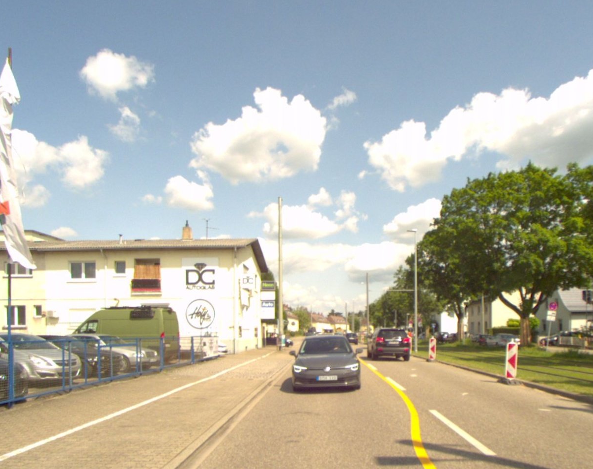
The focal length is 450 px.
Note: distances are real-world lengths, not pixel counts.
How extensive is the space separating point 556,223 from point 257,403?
30249 millimetres

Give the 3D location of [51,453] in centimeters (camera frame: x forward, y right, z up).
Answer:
(567, -331, -292)

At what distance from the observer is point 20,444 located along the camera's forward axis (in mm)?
6144

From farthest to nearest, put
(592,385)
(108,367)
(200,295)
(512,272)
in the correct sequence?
(512,272), (200,295), (108,367), (592,385)

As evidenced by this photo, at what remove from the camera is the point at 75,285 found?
31197mm

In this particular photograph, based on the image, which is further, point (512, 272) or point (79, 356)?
point (512, 272)

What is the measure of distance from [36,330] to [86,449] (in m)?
29.2

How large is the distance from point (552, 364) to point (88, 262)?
29.0 m

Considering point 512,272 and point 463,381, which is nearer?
point 463,381

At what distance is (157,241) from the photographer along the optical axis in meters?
36.1

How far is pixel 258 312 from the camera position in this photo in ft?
125

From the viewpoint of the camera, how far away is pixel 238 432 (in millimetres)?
7118

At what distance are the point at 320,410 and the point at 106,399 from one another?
5.04m

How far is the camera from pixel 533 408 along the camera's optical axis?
8.50m

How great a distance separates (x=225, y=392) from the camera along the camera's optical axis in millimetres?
11583

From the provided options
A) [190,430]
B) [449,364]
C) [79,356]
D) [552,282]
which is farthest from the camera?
[552,282]

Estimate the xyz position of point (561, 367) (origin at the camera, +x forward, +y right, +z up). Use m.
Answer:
(18.01, 11.42, -5.61)

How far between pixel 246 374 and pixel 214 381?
233cm

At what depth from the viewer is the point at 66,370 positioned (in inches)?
463

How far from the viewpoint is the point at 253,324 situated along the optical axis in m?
35.3

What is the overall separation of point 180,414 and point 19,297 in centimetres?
2827

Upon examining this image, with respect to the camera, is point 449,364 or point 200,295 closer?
point 449,364

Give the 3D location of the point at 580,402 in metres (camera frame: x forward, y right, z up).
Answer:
(8.97, 6.24, -3.59)
